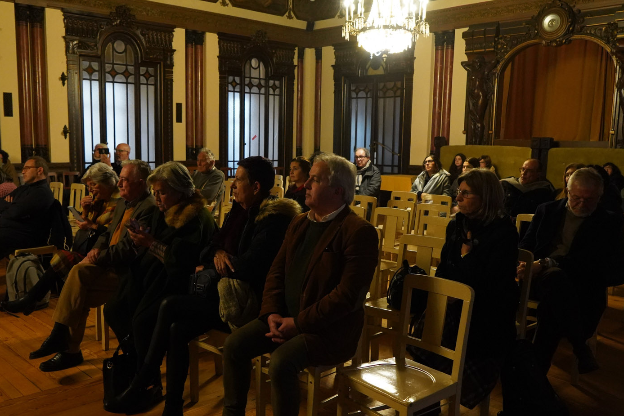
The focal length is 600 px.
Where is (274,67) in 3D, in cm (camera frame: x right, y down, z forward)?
(-77, -283, 1222)

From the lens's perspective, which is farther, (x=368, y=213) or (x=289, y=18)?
(x=289, y=18)

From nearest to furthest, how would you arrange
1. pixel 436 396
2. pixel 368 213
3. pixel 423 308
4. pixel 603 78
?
pixel 436 396 < pixel 423 308 < pixel 368 213 < pixel 603 78

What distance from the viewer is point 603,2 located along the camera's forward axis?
9099mm

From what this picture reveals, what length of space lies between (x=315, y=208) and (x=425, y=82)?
29.4 ft

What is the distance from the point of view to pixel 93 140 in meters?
9.96

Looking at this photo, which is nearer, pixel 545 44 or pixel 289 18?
pixel 545 44

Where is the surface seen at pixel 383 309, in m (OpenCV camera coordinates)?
(0.38, 0.54, 3.22)

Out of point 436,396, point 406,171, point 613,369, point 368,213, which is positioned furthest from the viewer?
point 406,171

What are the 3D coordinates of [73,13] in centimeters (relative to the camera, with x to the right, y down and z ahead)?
(-376, -306, 941)

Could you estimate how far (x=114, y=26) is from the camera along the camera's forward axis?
9.85 m

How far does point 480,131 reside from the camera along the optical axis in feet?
34.0

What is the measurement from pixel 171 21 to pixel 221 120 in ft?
6.52

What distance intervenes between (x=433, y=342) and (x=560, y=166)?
7.64m

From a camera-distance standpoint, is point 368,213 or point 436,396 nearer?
point 436,396

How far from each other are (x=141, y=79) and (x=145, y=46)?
55cm

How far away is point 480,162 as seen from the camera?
7846 mm

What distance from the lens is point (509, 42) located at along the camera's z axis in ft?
32.7

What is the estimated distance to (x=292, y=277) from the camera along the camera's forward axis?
2.60 metres

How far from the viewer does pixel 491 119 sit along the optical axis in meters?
10.3

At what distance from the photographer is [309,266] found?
251 centimetres

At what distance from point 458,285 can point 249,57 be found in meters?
10.1

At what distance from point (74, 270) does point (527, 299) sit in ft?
8.34
